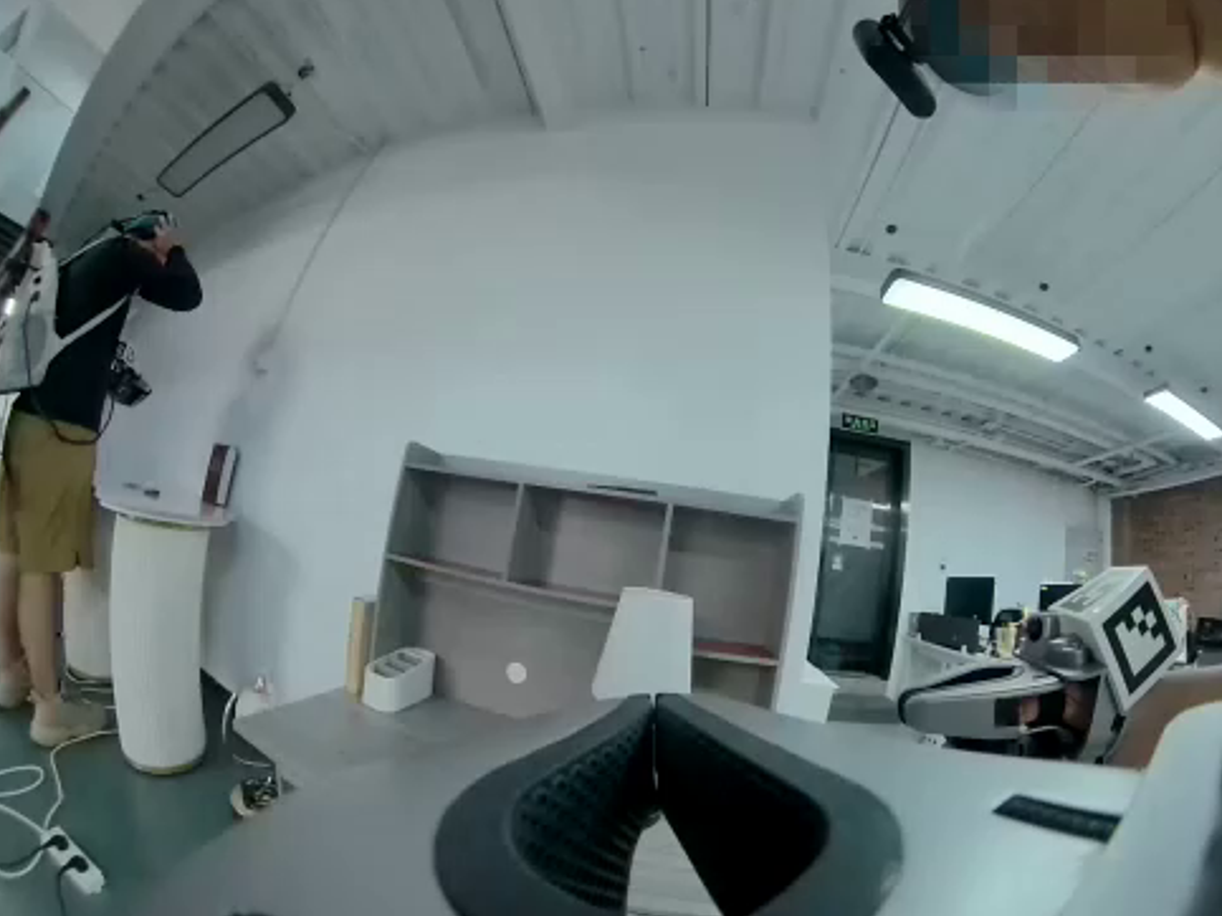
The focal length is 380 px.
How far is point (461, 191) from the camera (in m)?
1.105
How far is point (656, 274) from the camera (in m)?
0.997
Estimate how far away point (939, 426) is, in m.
3.660
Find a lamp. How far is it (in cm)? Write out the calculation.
Location: (643, 641)
Endpoints: (605, 643), (691, 643)
Span in the image = 691 − 605 = 86 px
True span ≈ 13.7 cm
Depth = focal length × true span ÷ span in the image = 380 × 13.7 ÷ 86 = 60.5 cm
